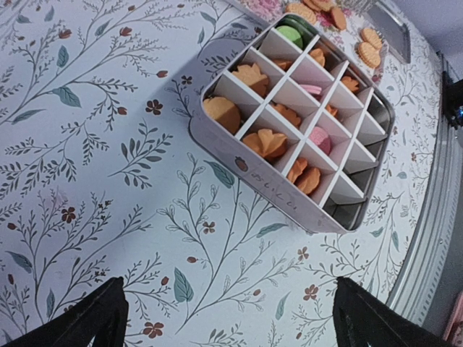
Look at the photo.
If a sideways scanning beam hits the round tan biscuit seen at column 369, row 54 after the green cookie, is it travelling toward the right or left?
right
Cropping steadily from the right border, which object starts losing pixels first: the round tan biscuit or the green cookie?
the round tan biscuit
